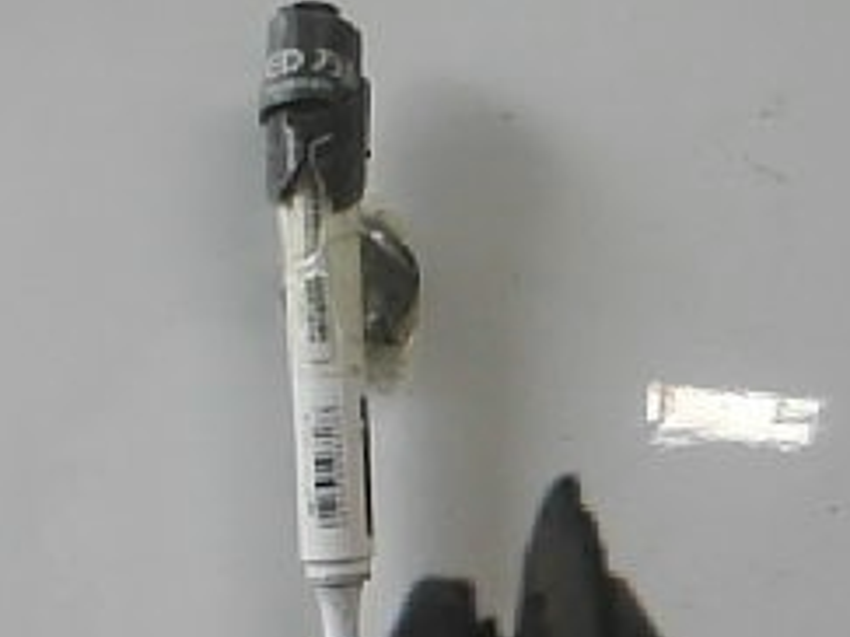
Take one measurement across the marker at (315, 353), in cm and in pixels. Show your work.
True size ~ 12.2 cm
Edges: (313, 1), (318, 617)
Size in the image = sqrt((318 - 313)**2 + (617 - 1)**2) = 616 px
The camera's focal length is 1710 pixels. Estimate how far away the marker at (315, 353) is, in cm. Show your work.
Distance = focal length * true size / size in the image = 1710 * 12.2 / 616 = 33.9 cm
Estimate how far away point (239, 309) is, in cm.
36.1
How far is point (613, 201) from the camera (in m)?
0.364
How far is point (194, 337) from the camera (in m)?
0.360
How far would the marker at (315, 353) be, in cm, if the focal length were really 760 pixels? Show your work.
Distance = focal length * true size / size in the image = 760 * 12.2 / 616 = 15.1 cm
